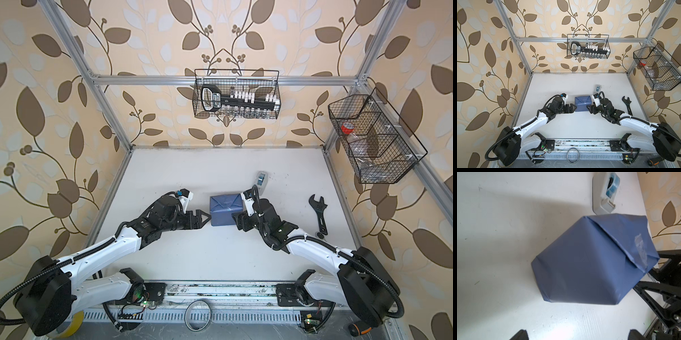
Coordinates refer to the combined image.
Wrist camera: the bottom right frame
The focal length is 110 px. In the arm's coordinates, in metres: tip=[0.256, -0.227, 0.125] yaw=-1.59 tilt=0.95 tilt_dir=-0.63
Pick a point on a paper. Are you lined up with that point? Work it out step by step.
Paper: pixel (589, 265)
Spot straight below the gripper: (532, 321)
Offset right in the picture: about 0.002 m
Offset up in the picture: about 0.056 m
Picture right, in the arm's axes = (cos(yaw), sin(yaw)) = (cos(-1.59), sin(-1.59)) = (-0.019, -1.000)
Picture up, in the arm's axes = (-sin(yaw), cos(yaw)) = (1.000, -0.019)
Move = offset right * picture right + offset up * picture up = 0.002 * (-0.019, -1.000) + 0.056 * (1.000, -0.019) = (0.056, -0.003) m
Goal = tip + move = (0.256, -0.227) + (0.056, -0.003) = (0.312, -0.230) m
Length of the move = sqrt(0.056^2 + (-0.003)^2) = 0.056 m
Lined up (within 0.02 m)? 0.056 >= 0.02, so no
